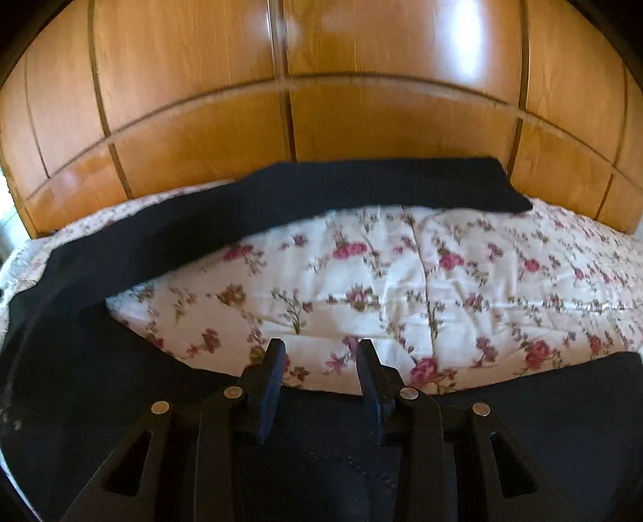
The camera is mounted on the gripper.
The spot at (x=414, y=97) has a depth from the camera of 0.27 m.
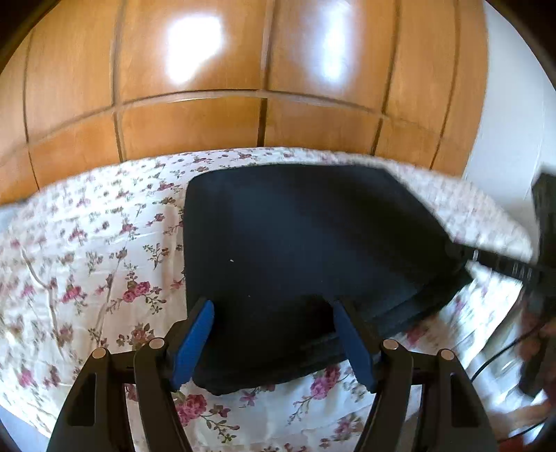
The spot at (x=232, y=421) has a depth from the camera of 0.10 m.
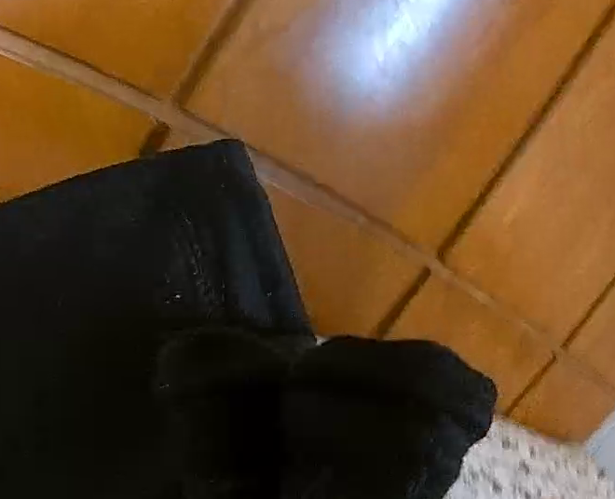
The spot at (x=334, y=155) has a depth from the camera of 0.61 m.
